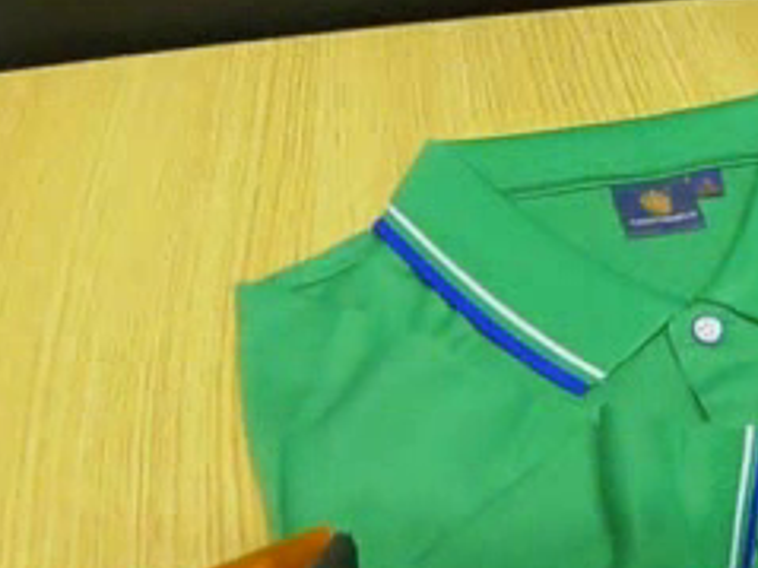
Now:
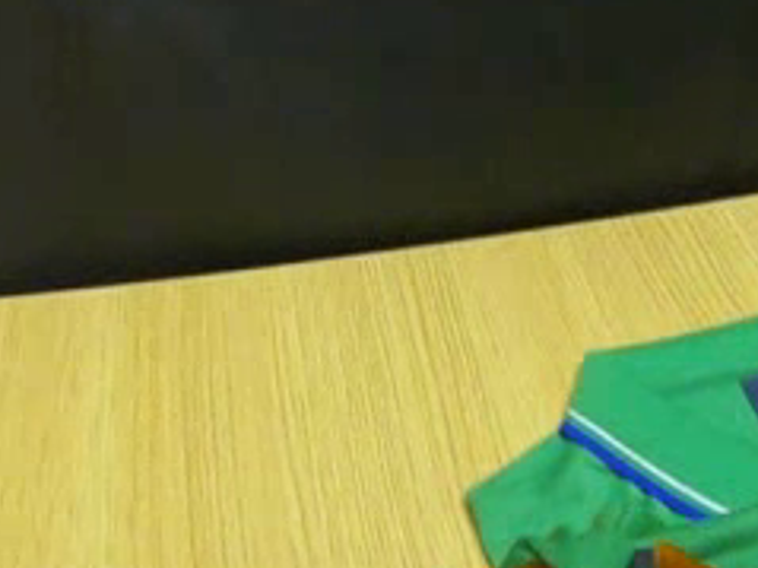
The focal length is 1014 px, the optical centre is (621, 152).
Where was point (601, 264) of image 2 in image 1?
[488, 60]
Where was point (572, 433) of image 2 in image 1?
[385, 233]
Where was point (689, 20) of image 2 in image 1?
out of view
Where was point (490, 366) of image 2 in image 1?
[323, 159]
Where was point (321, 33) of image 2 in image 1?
out of view
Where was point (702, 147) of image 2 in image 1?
out of view
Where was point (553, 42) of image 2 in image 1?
out of view
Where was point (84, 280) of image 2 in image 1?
out of view
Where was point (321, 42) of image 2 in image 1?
out of view
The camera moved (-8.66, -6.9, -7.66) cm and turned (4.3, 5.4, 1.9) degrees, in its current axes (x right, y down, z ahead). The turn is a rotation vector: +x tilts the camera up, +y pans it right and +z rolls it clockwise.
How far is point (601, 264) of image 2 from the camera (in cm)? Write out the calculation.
Match in image 1: (488, 60)
Lens distortion: too large to triangulate
Depth: about 49.5 cm
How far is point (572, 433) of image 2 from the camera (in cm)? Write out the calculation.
Match in image 1: (385, 233)
Lens distortion: too large to triangulate
Depth: about 38.6 cm
